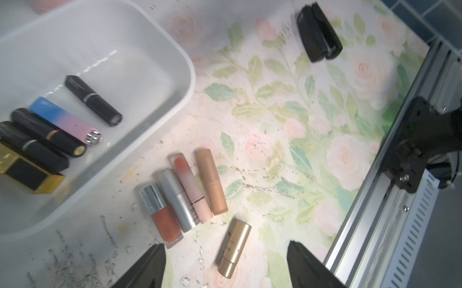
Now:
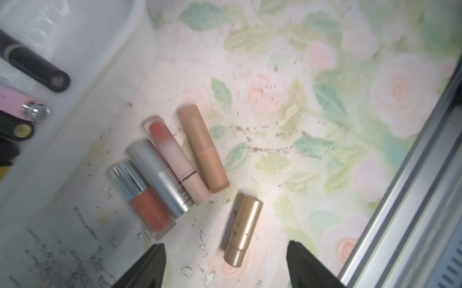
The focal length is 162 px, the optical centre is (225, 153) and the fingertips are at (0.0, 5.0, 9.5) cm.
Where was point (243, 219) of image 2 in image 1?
[236, 238]
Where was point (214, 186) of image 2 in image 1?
[216, 209]
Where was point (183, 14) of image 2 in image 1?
[207, 89]
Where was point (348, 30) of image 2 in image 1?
[312, 115]
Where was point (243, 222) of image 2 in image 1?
[236, 240]
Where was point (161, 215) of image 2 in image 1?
[173, 228]
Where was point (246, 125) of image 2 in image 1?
[242, 168]
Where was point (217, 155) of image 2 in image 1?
[221, 187]
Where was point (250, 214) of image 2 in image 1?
[242, 234]
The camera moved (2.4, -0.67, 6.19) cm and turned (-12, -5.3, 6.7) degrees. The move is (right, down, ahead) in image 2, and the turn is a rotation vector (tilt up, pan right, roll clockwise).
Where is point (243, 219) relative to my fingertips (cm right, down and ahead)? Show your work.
In image 1: (236, 238)
Lens distortion: small, but non-square pixels can throw off triangulation
Depth by eye ≈ 15.4 cm
Right of the camera ≈ 1.7 cm
Down from the camera ≈ 5.9 cm
From the fingertips = (right, down, depth) − fingertips = (1.7, 5.9, 15.4) − (0.0, 5.0, 9.5) = (1.7, 0.9, 5.9) cm
Would closing now pinch that exact spot? no
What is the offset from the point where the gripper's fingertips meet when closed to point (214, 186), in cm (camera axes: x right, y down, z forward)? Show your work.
In image 1: (216, 209)
Lens distortion: small
Corrected for the turn = (216, 209) rotated by (12, 5.3, -6.7) degrees = (235, 173)
Parallax in x = 235 − 214 = 21 px
Pixels from centre = 235 − 225 = 10 px
Depth = (focal length × move right − pixels from centre × move ahead) ÷ parallax = (162 × 2.4 − 10 × 6.19) ÷ 21 = (388.8 − 61.9) ÷ 21 = 326.9 ÷ 21 = 15.6 cm
Right of the camera ≈ -1.1 cm
Down from the camera ≈ 2.9 cm
From the fingertips = (right, down, depth) − fingertips = (-1.1, 2.9, 15.6) − (0.0, 5.0, 9.5) = (-1.1, -2.1, 6.1) cm
Would closing now pinch that exact spot? no
